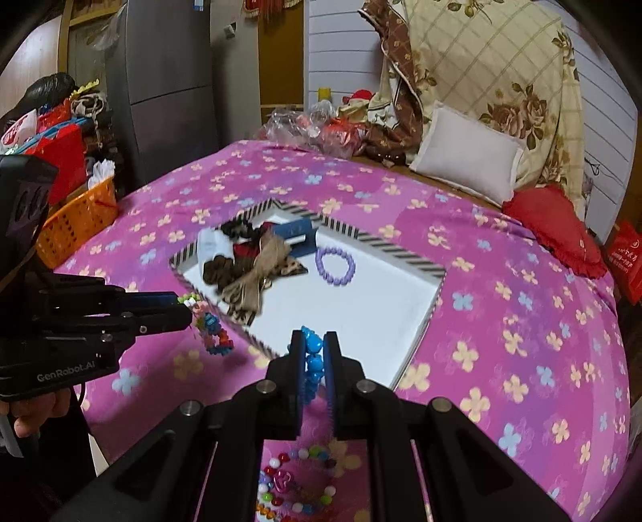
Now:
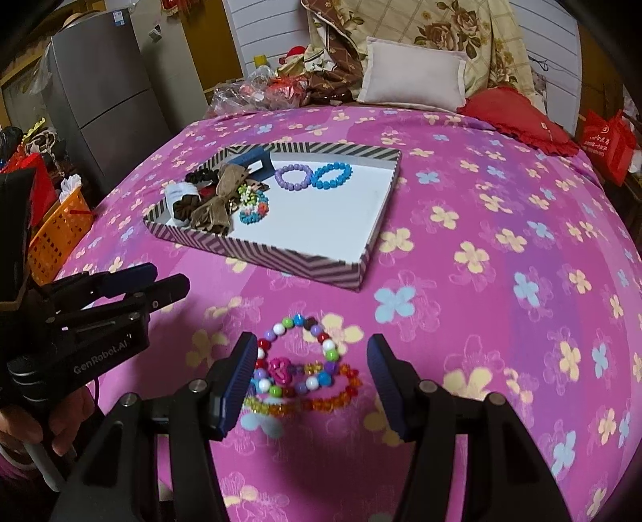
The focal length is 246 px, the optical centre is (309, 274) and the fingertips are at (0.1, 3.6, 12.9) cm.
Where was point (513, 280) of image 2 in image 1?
[502, 431]
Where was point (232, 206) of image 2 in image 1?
[266, 283]
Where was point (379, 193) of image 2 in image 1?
[414, 314]
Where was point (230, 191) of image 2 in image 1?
[267, 268]
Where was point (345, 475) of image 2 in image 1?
out of view
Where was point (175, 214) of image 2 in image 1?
[205, 276]
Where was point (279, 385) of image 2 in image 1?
[274, 492]
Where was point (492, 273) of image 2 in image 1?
[487, 423]
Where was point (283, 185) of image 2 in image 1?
[322, 273]
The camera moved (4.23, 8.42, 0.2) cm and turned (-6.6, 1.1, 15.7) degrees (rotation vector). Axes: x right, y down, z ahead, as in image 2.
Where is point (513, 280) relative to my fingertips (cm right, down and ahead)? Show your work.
Match in image 1: (502, 431)
Lens distortion: too large to triangulate
Depth ≈ 18.3 cm
Right of the camera ≈ 20.5 cm
Down from the camera ≈ 0.6 cm
From the fingertips = (right, down, depth) - fingertips = (20.5, 0.6, 18.3) - (0.1, 3.6, 12.9) = (20.4, -3.0, 5.4) cm
Between the fingers? no
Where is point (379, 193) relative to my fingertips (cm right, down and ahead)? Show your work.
Match in image 1: (414, 314)
Lens distortion: too large to triangulate
Depth ≈ 29.4 cm
Right of the camera ≈ 8.9 cm
Down from the camera ≈ -10.4 cm
From the fingertips = (right, down, depth) - fingertips = (8.9, -10.4, 29.4) - (0.1, 3.6, 12.9) = (8.8, -14.0, 16.5) cm
Between the fingers? no
